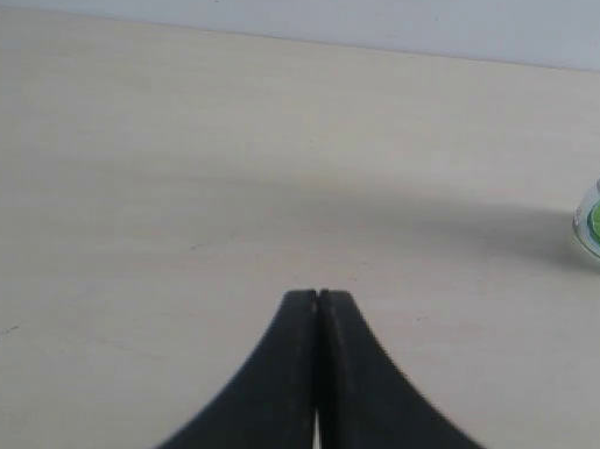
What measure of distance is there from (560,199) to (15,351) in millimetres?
407

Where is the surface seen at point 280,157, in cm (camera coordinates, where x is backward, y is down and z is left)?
(-46.7, -5.5, 1.6)

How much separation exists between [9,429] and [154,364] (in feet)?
0.23

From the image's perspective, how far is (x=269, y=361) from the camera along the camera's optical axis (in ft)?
0.29

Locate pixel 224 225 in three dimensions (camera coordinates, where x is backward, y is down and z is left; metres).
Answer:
(-0.398, 0.000, 0.052)

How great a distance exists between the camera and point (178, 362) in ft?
1.03

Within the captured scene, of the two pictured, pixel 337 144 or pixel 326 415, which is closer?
pixel 326 415

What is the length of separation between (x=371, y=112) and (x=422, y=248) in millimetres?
188

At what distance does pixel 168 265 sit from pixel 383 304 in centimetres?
13.7

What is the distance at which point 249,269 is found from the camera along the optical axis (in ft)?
1.22

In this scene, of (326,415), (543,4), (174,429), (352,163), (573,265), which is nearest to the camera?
(326,415)

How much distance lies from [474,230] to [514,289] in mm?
58

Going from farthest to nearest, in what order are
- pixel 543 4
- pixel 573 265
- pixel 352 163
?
pixel 543 4 → pixel 352 163 → pixel 573 265

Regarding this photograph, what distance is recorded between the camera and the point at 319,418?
10.6cm

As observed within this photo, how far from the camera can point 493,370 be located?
33.4 centimetres

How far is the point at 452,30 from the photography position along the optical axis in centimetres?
64.8

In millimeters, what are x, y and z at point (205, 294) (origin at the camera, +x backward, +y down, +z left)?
(-351, 42, 56)

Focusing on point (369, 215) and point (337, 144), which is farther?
point (337, 144)

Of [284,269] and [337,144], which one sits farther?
[337,144]

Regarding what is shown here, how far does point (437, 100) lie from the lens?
579mm

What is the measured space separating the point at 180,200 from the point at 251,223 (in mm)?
55

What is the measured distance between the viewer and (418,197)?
44.9cm

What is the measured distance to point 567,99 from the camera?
2.039 feet
